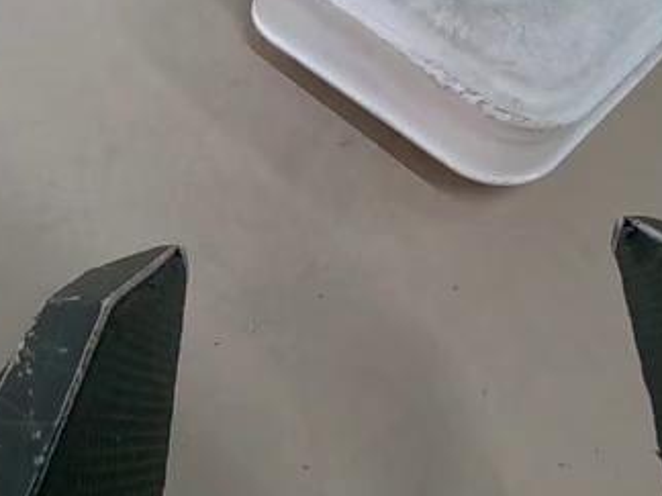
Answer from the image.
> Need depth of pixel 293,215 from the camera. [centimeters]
About 17.0 cm
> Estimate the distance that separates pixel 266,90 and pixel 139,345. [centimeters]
About 11.6 cm
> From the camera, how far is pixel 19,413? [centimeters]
About 6.5 cm
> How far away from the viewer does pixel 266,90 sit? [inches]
About 7.4 in
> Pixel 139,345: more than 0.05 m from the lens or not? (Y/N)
Y
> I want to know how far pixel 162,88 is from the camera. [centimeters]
About 18.2 cm
